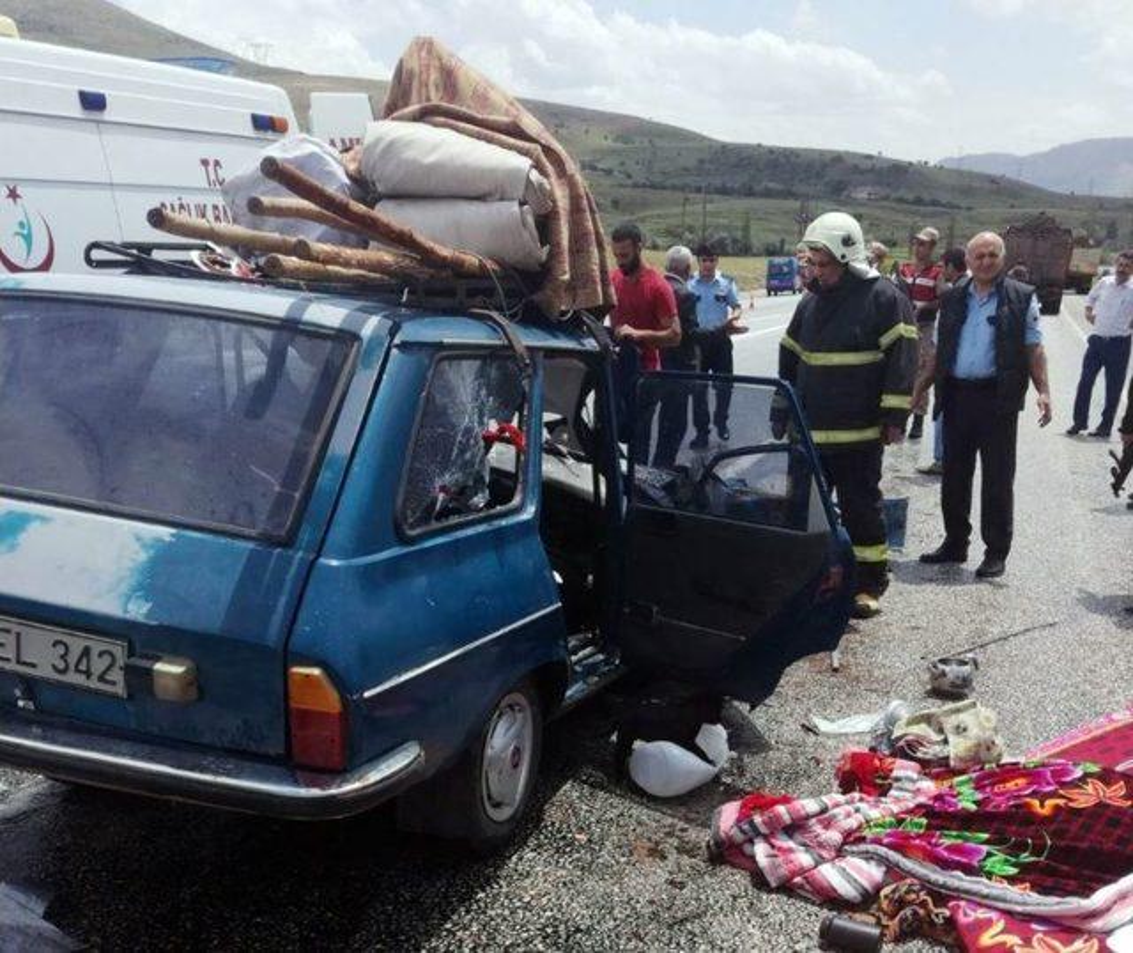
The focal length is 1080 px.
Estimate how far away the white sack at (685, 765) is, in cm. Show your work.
Edge pixels: (628, 776), (730, 751)
Actual span ≈ 35.9 cm
Span in the image = √((730 − 628)² + (776 − 751)²) = 105 px
Distance = focal length × actual span ÷ span in the image = 1080 × 35.9 ÷ 105 = 369.3 cm
